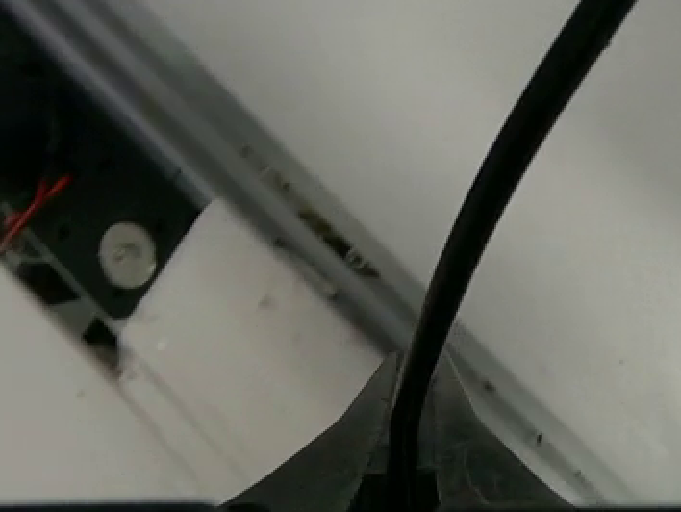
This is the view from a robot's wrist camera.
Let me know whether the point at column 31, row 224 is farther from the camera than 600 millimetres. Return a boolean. false
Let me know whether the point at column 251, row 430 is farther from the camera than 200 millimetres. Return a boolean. true
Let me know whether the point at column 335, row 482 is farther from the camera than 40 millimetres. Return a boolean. true
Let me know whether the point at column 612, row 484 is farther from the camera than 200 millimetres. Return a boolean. true
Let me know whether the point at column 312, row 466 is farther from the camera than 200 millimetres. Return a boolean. false
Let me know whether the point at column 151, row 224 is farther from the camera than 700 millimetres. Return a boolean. false
